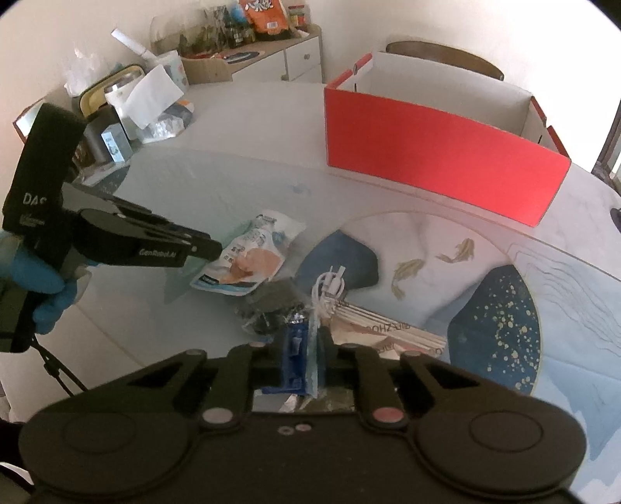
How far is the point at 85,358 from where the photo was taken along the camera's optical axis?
0.23 meters

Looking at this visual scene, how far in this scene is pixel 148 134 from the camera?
44.8 centimetres

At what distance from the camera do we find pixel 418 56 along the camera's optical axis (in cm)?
80.1

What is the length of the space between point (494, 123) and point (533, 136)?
8.9 cm

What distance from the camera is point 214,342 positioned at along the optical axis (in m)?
0.23

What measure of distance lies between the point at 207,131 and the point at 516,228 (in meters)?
0.50

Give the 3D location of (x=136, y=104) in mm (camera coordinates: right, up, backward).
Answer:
(-304, 293, -401)

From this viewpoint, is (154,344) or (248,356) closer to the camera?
(248,356)

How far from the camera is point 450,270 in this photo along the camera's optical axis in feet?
0.82

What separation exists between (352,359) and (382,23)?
3.990ft

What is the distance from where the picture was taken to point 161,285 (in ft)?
0.89

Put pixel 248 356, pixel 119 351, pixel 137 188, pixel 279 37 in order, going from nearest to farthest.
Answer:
1. pixel 248 356
2. pixel 119 351
3. pixel 137 188
4. pixel 279 37

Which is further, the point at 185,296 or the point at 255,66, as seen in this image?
the point at 255,66

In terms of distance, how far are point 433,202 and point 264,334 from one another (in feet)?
0.77

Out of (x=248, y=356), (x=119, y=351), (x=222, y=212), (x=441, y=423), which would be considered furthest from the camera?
(x=222, y=212)

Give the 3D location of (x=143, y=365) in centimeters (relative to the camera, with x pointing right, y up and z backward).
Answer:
(-14.4, -9.0, -22.1)

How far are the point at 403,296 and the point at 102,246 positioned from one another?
0.23 metres

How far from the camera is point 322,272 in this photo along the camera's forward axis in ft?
0.86

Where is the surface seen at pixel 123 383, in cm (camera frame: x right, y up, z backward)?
(-4.7, -3.1, -6.0)

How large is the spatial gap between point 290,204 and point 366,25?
3.400 feet

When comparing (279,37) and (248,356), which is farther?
(279,37)

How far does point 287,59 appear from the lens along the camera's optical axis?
80.4 cm

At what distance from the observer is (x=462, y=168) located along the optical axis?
0.26 meters
